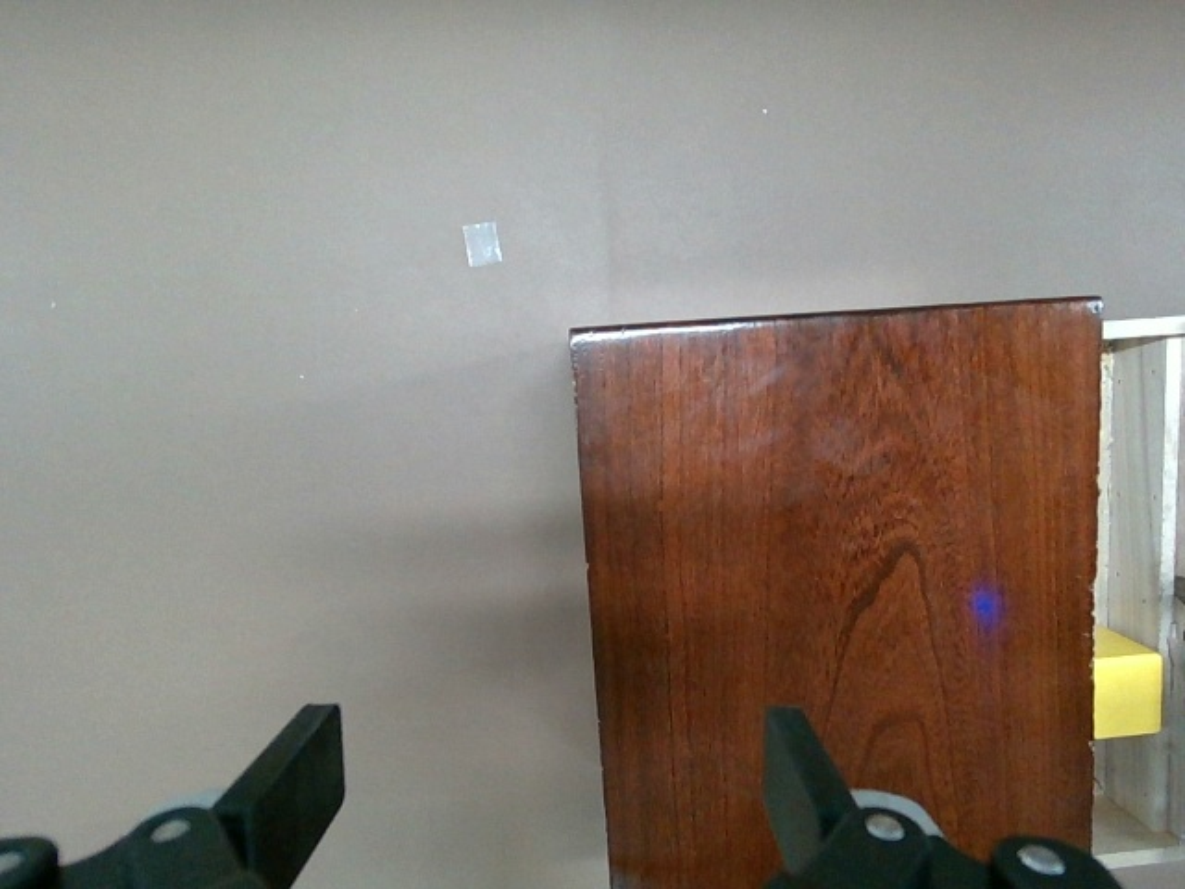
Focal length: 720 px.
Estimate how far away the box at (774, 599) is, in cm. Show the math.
Physical size ≈ 25.1 cm
Edge pixels: (591, 611), (1092, 579)
Apparent size = √((1092 − 591)² + (611 − 579)²) = 502 px
Distance from the camera = focal length × physical size ÷ apparent size = 720 × 25.1 ÷ 502 = 36.0 cm
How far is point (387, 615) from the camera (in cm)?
56.0
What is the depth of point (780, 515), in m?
0.347
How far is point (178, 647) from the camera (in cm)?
55.7
